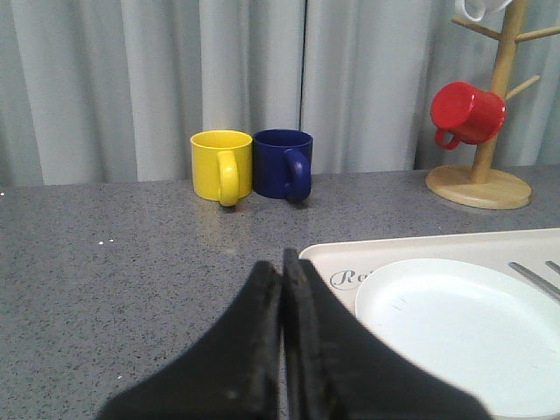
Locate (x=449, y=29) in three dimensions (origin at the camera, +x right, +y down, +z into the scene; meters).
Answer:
(0.259, -0.248, 0.664)

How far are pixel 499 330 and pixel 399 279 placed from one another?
9.5cm

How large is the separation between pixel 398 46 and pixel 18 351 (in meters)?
0.596

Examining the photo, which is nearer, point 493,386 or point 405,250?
point 493,386

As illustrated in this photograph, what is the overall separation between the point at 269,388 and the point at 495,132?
23.11 inches

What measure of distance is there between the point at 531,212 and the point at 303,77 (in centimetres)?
37.3

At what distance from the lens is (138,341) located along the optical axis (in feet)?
1.187

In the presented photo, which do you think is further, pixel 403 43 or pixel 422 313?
pixel 403 43

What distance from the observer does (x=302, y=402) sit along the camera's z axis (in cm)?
8.3

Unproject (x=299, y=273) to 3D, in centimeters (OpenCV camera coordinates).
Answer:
(0.5, 2.1, 10.8)

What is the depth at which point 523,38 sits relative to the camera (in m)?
0.558

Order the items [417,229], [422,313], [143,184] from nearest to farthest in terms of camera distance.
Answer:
[422,313] < [417,229] < [143,184]

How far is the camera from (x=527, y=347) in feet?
1.176

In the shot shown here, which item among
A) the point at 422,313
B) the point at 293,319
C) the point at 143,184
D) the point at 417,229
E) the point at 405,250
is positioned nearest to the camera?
the point at 293,319

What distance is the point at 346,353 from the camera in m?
0.072

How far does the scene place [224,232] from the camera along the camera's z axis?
0.533 metres

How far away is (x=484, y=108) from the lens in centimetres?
55.1

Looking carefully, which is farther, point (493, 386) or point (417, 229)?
point (417, 229)

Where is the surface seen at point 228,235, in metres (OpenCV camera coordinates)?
(-0.064, 0.056, 0.527)

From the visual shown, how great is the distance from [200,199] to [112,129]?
20.1 centimetres

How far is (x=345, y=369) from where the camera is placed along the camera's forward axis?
67 millimetres

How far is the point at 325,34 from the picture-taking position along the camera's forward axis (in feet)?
2.013

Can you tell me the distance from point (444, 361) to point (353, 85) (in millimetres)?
447
